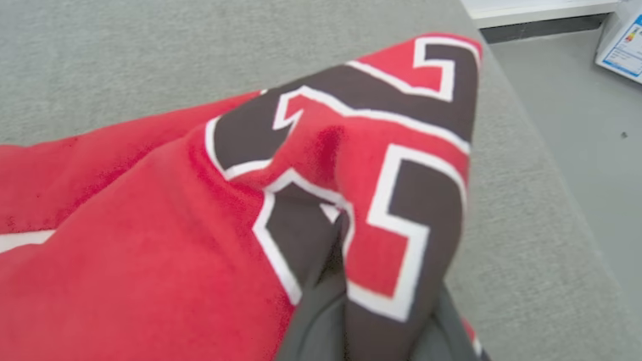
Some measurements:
What's the depth of point x=189, y=45 in this frame, in centimetres?
Approx. 25.1 cm
What's farther from the viewpoint: point x=345, y=3 or point x=8, y=141?
Point x=345, y=3
what is distance of point x=542, y=15 to the camera
Use centimetres.
Approx. 76.6 cm
How far does point x=18, y=61 lie from the point of view of this shot, in centimetres?
Approx. 23.7 cm
